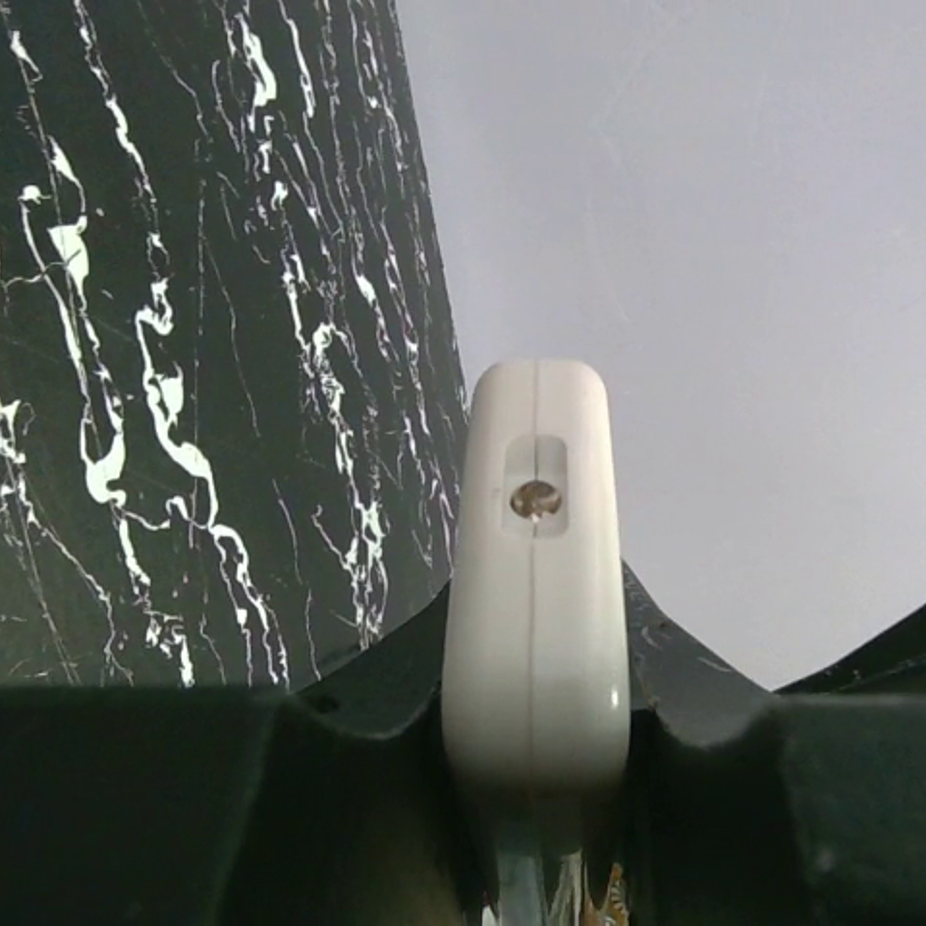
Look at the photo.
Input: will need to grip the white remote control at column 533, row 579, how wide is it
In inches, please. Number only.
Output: 0.6
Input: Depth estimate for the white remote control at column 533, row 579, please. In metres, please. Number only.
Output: 0.069
